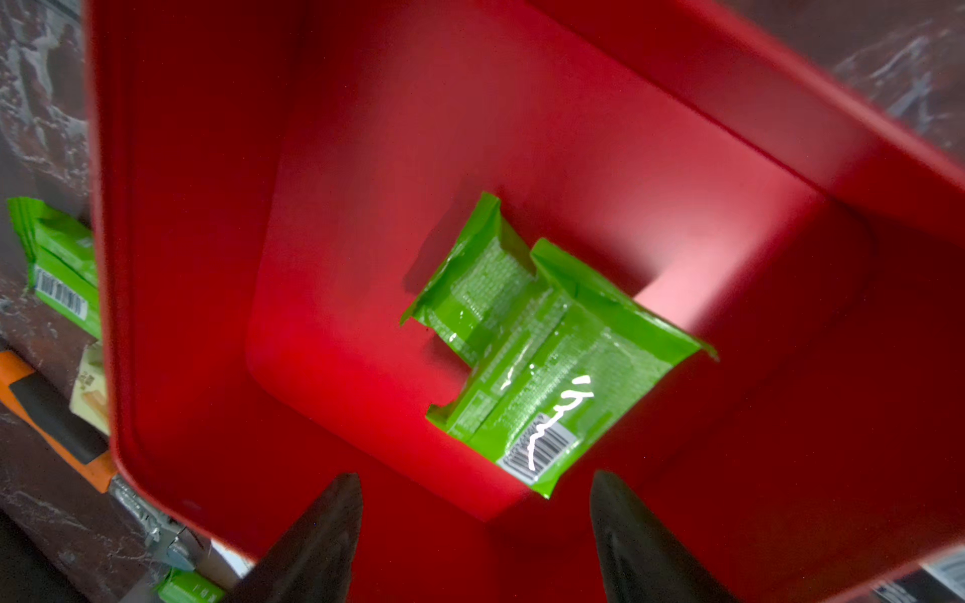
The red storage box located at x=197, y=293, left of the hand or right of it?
Left
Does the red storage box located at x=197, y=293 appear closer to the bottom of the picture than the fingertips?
No
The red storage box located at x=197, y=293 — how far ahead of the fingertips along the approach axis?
0.042 metres
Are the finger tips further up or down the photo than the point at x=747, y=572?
Up
